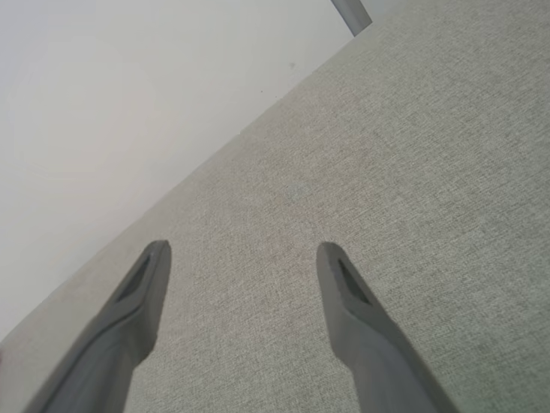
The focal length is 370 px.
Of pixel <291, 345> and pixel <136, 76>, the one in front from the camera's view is pixel <291, 345>.
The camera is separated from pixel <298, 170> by 28.5 cm.
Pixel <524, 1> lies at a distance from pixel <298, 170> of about 18.8 cm.
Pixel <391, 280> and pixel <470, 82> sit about 13.6 cm from each other.
